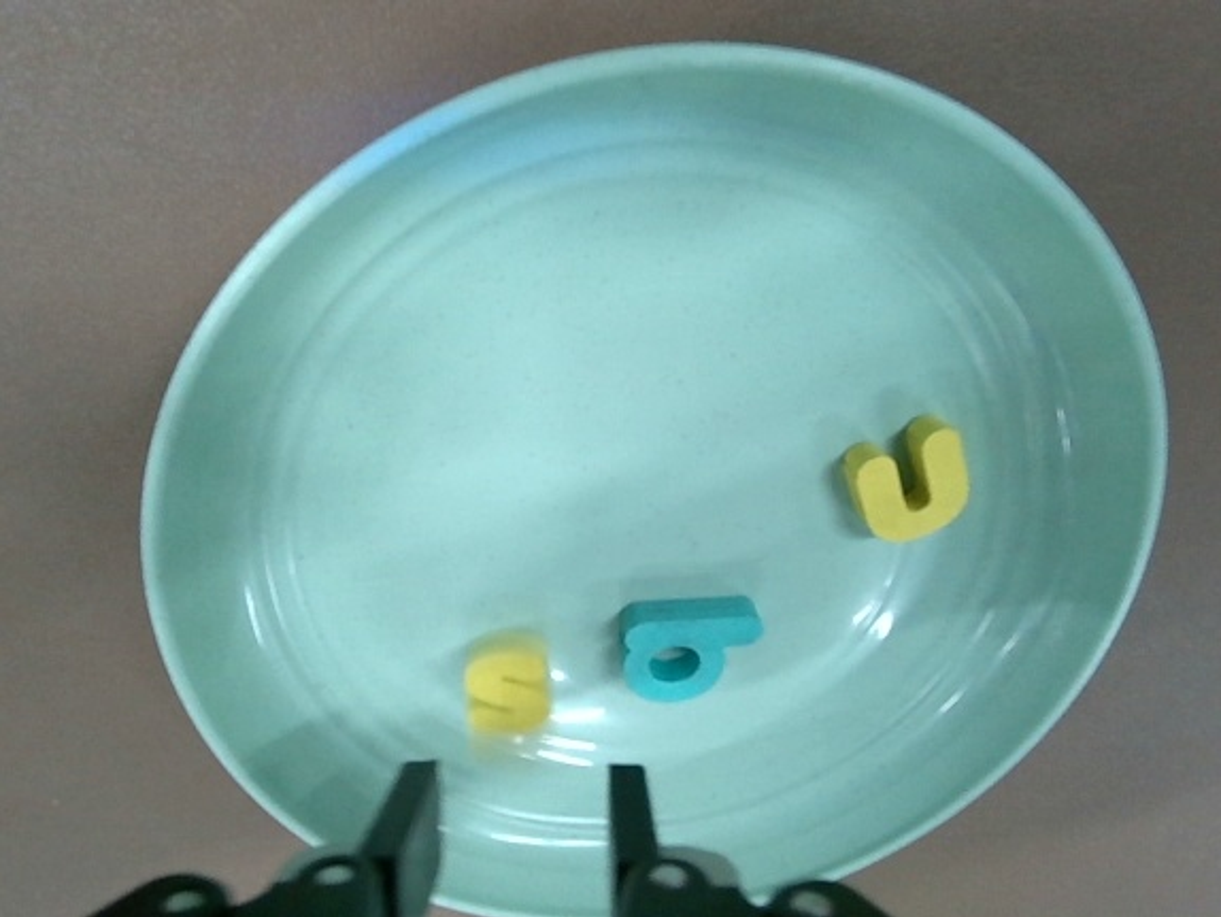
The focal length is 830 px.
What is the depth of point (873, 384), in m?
0.170
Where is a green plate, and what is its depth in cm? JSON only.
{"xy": [324, 258], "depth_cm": 13.5}
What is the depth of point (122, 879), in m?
0.225
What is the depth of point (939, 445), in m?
0.171
